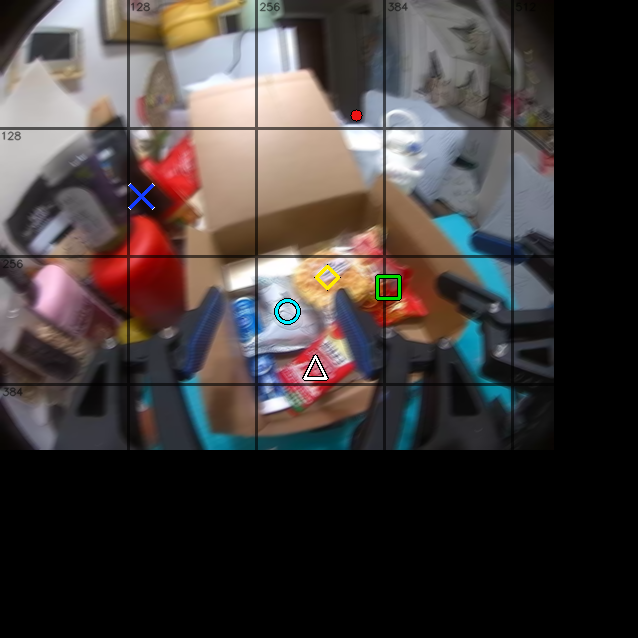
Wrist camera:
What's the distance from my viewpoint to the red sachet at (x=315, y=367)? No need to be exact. 19 cm
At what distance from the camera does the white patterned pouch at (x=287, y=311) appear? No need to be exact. 22 cm
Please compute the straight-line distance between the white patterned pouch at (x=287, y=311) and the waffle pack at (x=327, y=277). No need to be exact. 6 cm
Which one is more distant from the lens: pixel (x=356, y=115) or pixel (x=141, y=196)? pixel (x=356, y=115)
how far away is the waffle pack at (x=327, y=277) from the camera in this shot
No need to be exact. 22 cm
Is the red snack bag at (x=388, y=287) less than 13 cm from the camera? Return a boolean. false
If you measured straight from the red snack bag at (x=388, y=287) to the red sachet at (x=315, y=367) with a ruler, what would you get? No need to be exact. 12 cm
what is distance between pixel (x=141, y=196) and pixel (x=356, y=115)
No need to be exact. 310 cm
